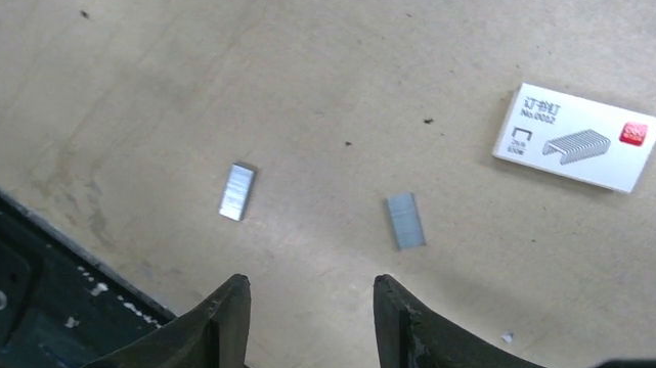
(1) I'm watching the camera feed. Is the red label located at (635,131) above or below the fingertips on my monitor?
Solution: The red label located at (635,131) appears above the fingertips in the photo.
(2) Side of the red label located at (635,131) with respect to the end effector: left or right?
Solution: Looks like right.
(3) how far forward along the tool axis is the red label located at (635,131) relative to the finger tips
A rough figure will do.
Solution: Around 6 centimeters forward.
